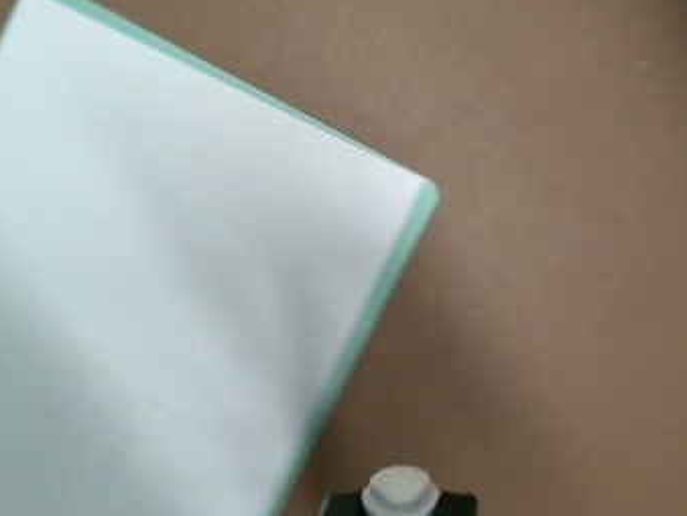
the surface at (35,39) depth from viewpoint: 40.1 cm
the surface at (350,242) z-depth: 40.3 cm
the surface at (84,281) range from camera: 41.0 cm
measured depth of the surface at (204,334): 41.0 cm
